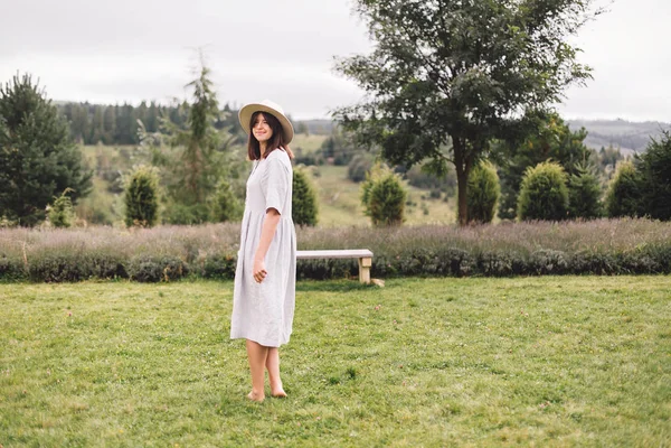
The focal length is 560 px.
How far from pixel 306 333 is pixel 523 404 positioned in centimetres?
284

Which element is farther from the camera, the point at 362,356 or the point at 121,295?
the point at 121,295

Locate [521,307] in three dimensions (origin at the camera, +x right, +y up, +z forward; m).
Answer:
(2.46, -1.10, 7.40)

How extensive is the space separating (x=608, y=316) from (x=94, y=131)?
6681 cm

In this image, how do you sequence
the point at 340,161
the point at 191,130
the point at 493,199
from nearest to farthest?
the point at 493,199 < the point at 191,130 < the point at 340,161

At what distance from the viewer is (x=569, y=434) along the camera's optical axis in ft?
12.5

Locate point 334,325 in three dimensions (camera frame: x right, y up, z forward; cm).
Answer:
(-1, -124, 684)

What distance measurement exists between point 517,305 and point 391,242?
3704mm

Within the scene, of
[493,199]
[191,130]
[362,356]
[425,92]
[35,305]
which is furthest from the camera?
[191,130]

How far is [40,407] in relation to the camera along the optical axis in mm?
4426

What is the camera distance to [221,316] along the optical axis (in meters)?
7.30

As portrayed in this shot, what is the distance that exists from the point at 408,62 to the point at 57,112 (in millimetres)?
14733

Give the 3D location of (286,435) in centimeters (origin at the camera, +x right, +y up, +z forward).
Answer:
(-34, -149, 397)

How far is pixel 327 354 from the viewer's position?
18.8 feet

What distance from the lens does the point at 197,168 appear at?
23125 mm

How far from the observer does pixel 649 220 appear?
41.3 ft

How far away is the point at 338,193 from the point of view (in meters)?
56.9

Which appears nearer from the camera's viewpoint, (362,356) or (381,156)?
(362,356)

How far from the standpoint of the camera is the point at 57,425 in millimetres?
4098

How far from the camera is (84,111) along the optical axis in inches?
2586

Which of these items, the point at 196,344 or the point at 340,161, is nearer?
the point at 196,344

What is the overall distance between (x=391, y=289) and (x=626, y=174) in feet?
33.1

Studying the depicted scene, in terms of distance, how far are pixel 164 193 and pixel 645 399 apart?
69.4ft
